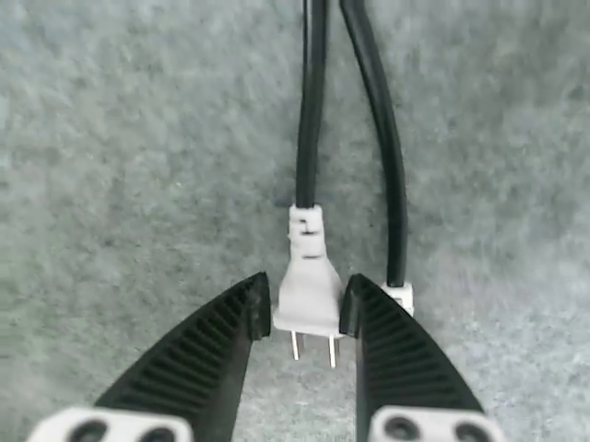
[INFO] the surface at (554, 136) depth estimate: 12 centimeters
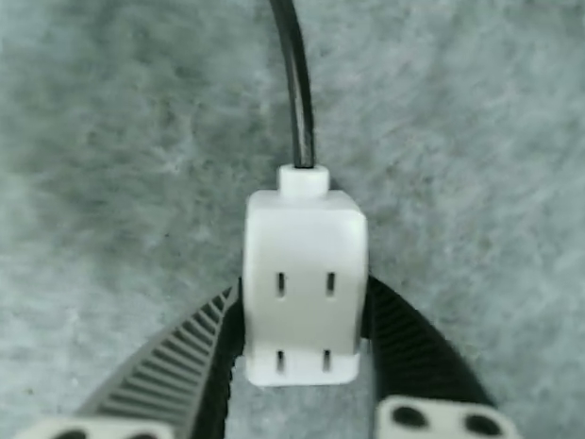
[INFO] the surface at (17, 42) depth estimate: 11 centimeters
